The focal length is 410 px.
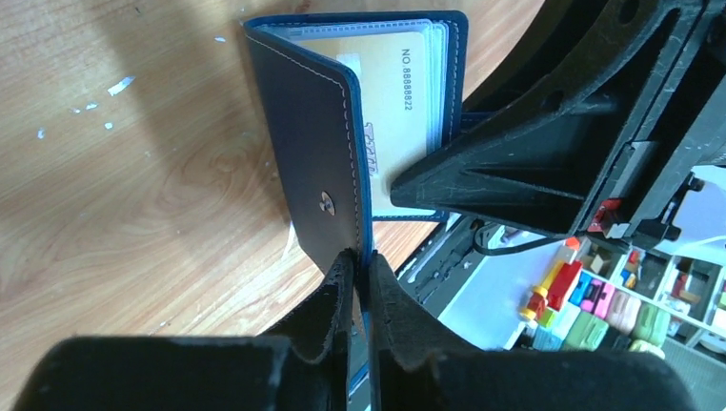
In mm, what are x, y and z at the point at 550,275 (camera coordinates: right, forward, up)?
(382, 833, -142)

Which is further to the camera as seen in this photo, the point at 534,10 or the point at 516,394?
the point at 534,10

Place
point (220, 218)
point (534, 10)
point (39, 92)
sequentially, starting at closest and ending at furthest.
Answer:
point (39, 92)
point (220, 218)
point (534, 10)

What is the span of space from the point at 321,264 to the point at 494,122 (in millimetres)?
96

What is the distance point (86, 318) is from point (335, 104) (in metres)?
0.120

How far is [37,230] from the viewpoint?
127mm

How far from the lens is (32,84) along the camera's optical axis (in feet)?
0.373

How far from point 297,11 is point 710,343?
15.887 feet

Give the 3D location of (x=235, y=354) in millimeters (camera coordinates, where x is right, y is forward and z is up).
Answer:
(-10, 33, -12)

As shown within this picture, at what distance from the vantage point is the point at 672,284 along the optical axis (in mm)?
3920

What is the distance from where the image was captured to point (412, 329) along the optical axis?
80 millimetres

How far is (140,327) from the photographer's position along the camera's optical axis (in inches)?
6.61

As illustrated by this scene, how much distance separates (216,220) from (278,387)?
15.7cm

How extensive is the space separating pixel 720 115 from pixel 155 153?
0.620 ft

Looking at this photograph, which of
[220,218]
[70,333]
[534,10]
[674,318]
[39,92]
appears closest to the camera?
[39,92]

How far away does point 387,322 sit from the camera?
0.274ft

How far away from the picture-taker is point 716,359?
140.99 inches

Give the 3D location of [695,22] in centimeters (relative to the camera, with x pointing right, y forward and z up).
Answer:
(9.2, 11.3, 5.1)

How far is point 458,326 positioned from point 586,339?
373.7 centimetres

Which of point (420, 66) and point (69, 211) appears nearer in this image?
point (69, 211)

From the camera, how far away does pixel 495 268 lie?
53.3 centimetres

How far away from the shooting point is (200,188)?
165 mm

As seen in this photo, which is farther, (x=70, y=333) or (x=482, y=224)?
(x=482, y=224)
